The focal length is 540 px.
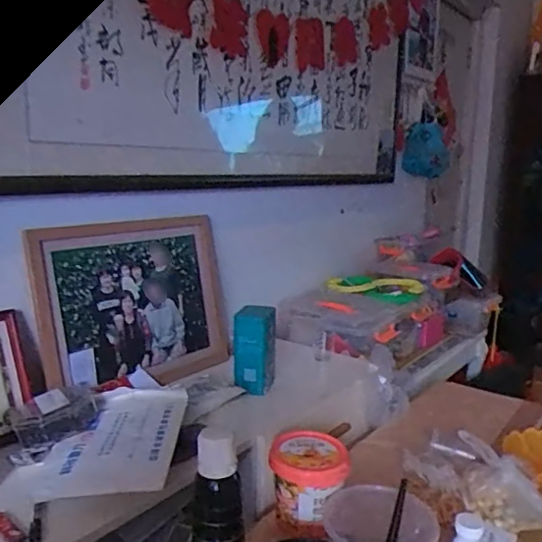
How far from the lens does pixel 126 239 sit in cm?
119.8

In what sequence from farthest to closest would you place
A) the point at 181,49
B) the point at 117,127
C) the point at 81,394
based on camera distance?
the point at 181,49, the point at 117,127, the point at 81,394

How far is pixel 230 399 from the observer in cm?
116.1

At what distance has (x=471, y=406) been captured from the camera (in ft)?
4.601

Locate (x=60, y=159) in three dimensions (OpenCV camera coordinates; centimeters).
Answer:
(-40.4, -21.4, 104.4)

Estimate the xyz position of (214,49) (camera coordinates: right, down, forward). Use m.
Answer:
(-0.134, -0.526, 1.293)

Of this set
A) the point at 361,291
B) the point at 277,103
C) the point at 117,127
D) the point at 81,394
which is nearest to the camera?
the point at 81,394

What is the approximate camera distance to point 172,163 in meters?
1.277

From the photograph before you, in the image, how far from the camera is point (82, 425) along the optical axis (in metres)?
0.947

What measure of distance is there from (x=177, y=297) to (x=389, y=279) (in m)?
0.803

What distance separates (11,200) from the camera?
101.8 centimetres

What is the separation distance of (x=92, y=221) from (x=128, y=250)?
110mm

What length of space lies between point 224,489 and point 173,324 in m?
0.617

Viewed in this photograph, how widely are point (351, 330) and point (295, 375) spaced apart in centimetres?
22.7

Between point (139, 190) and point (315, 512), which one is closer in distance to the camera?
point (315, 512)

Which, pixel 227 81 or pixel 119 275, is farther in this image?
pixel 227 81

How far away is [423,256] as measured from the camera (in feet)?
6.708

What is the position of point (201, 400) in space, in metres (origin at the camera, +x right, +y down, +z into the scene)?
(-0.143, 0.268, 1.129)

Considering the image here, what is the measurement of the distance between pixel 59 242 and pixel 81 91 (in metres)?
0.294

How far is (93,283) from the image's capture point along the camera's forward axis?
1135mm

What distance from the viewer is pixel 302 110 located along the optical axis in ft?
5.441

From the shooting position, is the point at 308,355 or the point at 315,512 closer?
the point at 315,512

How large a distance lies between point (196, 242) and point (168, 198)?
0.131 meters
